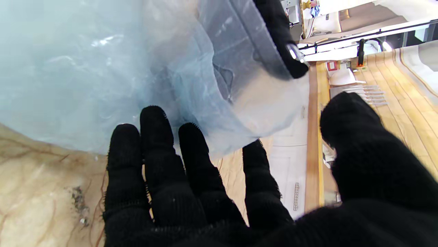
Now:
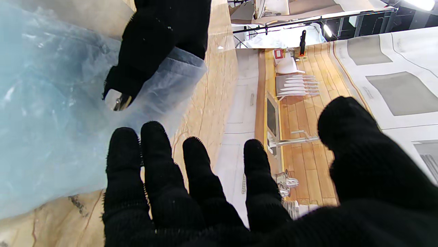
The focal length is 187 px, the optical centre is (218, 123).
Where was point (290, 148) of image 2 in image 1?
hidden
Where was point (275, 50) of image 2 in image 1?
[328, 62]
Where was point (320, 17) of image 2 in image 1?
[378, 30]
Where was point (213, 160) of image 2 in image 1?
hidden
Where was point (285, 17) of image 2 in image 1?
[336, 34]
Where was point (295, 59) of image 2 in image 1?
[353, 70]
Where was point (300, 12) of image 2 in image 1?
[354, 28]
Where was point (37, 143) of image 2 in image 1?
[117, 107]
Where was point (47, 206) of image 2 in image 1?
hidden
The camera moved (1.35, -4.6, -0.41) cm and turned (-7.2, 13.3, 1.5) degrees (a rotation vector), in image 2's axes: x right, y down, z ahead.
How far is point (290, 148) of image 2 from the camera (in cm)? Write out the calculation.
In image 1: hidden, so can't triangulate
Depth ≈ 56.7 cm
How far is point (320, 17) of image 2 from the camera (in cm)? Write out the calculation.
In image 1: (378, 30)
Lens distortion: small
Without the rotation = (378, 30) rotated by (7.2, -13.3, -1.5) degrees = (320, 12)
Shift in y = 12 − 17 = -5 px, too small to triangulate
Depth ≈ 205.9 cm
